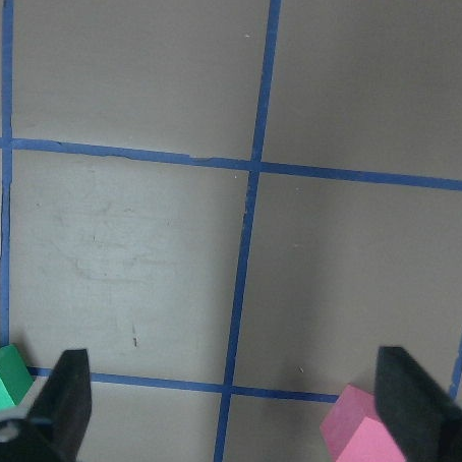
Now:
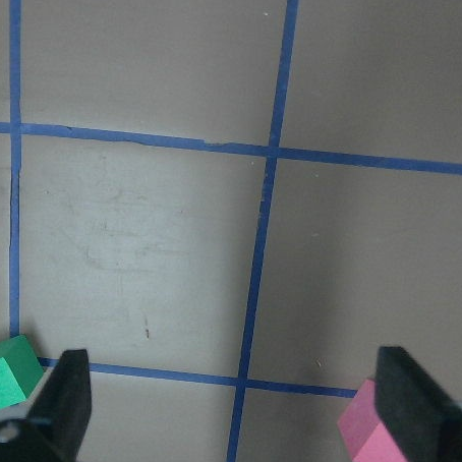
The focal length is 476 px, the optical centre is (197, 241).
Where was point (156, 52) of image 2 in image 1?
[143, 71]
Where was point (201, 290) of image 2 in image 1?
[188, 299]
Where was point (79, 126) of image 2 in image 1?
[69, 141]
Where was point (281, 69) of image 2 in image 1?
[262, 88]
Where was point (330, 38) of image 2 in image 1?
[308, 58]
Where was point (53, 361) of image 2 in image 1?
[42, 370]
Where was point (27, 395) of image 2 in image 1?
[18, 403]
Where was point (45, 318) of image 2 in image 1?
[34, 327]
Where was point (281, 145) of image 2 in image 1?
[263, 159]
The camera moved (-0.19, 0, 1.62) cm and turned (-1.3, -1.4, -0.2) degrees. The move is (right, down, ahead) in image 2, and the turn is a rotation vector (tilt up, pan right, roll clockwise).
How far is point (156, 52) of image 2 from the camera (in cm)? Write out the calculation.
Same point in image 1: (143, 71)
Lens distortion: small
Without the rotation = (143, 71) rotated by (1.3, 1.4, 0.2) degrees = (155, 59)
Parallax in y = 59 - 52 = 7 px, too small to triangulate
Depth by eye ≈ 42.0 cm
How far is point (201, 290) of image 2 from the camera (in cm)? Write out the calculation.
Same point in image 1: (188, 299)
Lens distortion: small
Without the rotation = (188, 299) rotated by (1.3, 1.4, 0.2) degrees = (199, 288)
Parallax in x = 199 - 201 = -2 px, too small to triangulate
Depth by eye ≈ 47.2 cm
